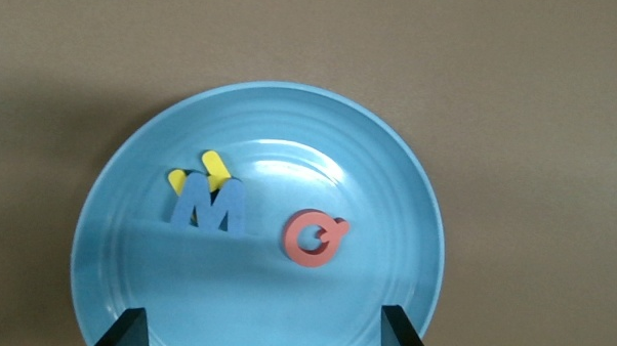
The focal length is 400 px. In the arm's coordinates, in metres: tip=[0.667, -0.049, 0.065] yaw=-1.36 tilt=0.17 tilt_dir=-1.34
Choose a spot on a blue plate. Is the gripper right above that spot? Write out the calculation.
Blue plate: pixel (411, 186)
Where the gripper would land: (252, 260)
Gap right in the picture ≈ 0.089 m
Gap up in the picture ≈ 0.040 m
Picture right, in the arm's axes = (cos(yaw), sin(yaw)) = (cos(-1.36), sin(-1.36)) = (0.209, -0.978)
Picture up, in the arm's axes = (-sin(yaw), cos(yaw)) = (0.978, 0.209)
Move = gap right × picture right + gap up × picture up = 0.089 × (0.209, -0.978) + 0.040 × (0.978, 0.209) = (0.058, -0.079) m
New position = tip + move = (0.667, -0.049) + (0.058, -0.079) = (0.725, -0.128) m
Distance to move = √(0.058² + (-0.079)²) = 0.098 m
Lined up (within 0.02 m)? 0.098 ≥ 0.02, so no
